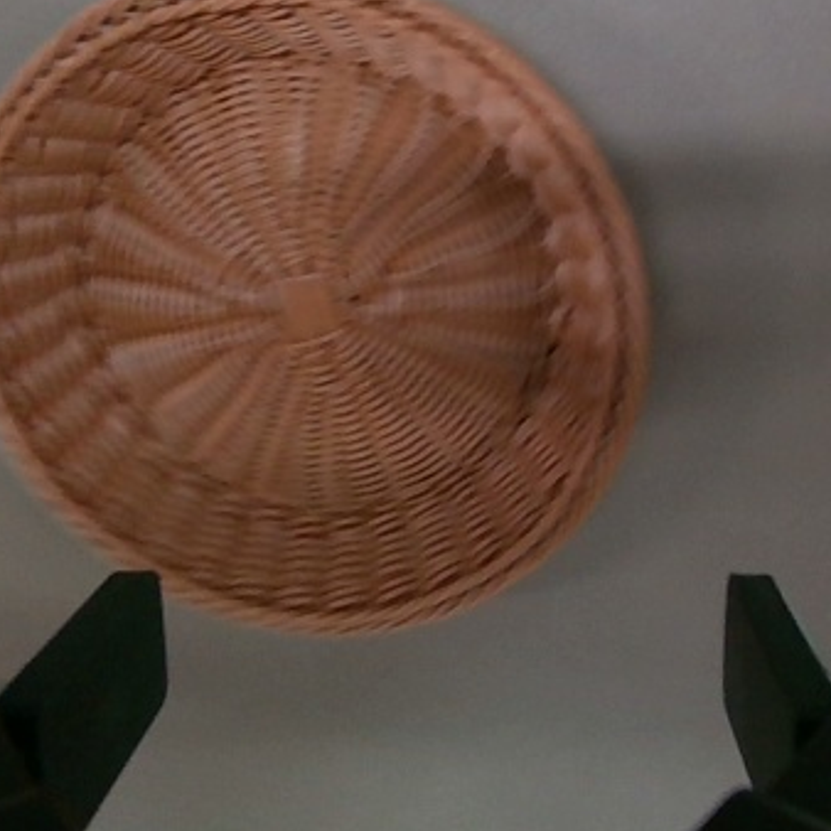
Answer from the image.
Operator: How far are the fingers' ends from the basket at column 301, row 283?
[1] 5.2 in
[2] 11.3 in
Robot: 2
